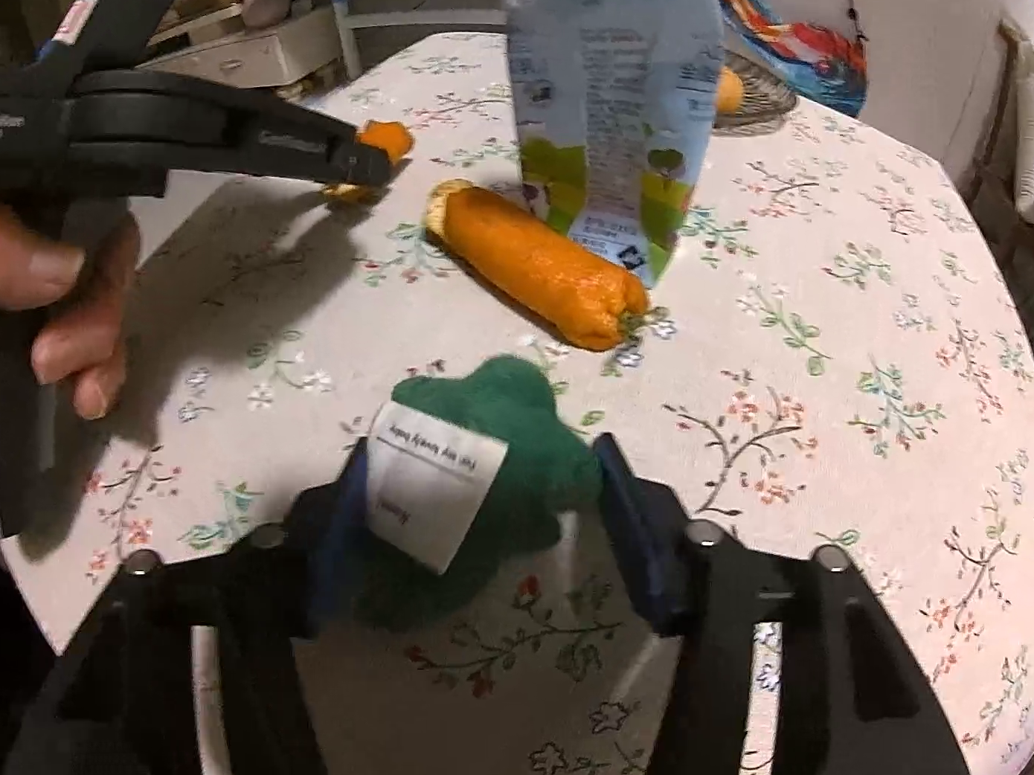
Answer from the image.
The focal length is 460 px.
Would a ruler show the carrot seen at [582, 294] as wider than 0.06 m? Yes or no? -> No.
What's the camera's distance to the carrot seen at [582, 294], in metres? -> 0.138 m.
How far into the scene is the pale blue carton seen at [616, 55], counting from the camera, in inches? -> 4.0 in.
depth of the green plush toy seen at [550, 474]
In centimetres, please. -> 9.8 cm.
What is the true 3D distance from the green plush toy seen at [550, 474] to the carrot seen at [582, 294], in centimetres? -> 6.1 cm.
